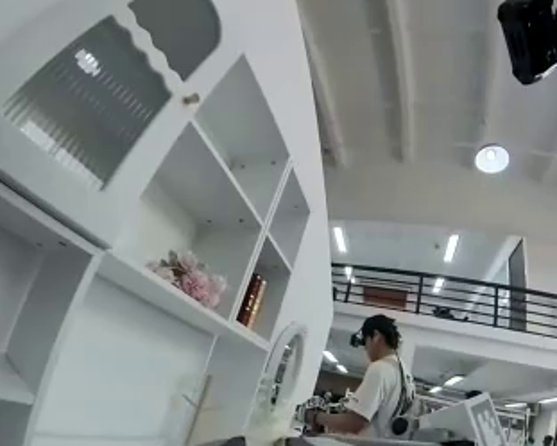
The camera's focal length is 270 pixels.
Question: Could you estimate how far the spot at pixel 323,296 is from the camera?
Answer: 2.33 m

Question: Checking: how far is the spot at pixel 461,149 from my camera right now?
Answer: 4.82 m

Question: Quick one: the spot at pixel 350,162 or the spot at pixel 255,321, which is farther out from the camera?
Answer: the spot at pixel 350,162

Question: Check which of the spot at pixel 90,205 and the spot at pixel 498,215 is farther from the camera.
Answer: the spot at pixel 498,215

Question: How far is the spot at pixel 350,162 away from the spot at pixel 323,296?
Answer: 4.58 m

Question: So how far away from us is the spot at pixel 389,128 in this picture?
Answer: 5.34 m

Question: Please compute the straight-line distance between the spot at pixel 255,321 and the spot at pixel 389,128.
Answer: 5.45 m

